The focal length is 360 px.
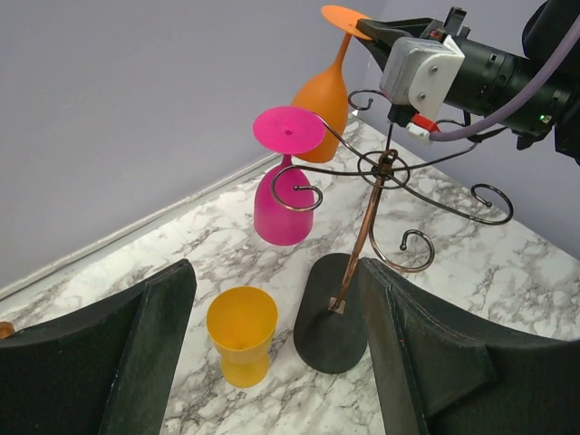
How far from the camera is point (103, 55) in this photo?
0.478 m

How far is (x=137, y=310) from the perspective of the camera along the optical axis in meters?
0.093

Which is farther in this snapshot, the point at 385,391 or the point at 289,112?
the point at 289,112

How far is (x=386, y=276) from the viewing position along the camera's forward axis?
11.8 cm

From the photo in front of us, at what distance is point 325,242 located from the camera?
708 mm

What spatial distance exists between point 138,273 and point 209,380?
233 mm

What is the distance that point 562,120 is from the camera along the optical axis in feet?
0.961

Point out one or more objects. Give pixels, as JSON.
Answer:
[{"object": "wine glass rack", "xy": [384, 169]}, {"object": "orange wine glass", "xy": [323, 100]}]

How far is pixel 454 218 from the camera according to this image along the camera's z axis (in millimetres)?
778

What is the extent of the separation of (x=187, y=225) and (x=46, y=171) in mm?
254

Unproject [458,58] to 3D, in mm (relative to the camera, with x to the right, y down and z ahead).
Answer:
(116, -115, 247)

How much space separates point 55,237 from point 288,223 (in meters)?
0.429

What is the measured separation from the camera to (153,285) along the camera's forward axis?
0.356 ft

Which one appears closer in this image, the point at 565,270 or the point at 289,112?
the point at 289,112

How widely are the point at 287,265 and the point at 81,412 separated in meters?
0.598

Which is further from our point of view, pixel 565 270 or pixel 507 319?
pixel 565 270

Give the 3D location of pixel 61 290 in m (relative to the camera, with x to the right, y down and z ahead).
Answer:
(-0.394, 0.115, 0.596)

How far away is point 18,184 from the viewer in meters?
0.505
